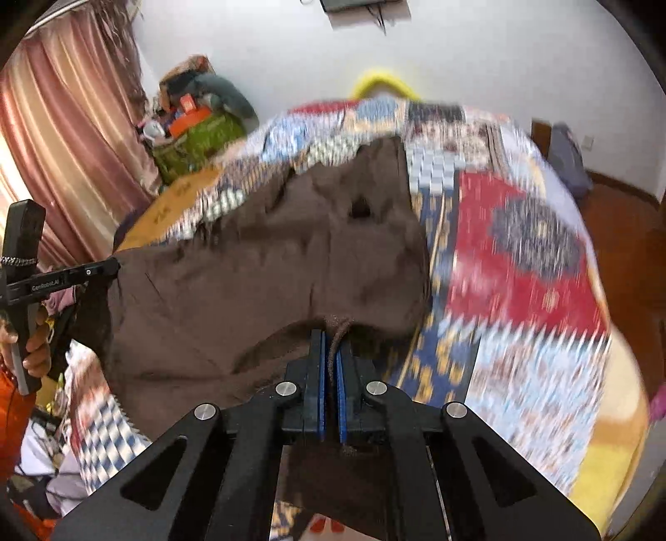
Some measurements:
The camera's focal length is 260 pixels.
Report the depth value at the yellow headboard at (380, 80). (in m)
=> 1.054 m
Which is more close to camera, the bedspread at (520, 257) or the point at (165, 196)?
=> the bedspread at (520, 257)
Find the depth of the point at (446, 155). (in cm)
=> 30.1 cm
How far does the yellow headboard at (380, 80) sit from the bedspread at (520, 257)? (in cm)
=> 134.9 cm
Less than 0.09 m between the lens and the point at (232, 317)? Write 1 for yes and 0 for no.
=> 0
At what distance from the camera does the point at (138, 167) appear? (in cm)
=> 138.2 cm
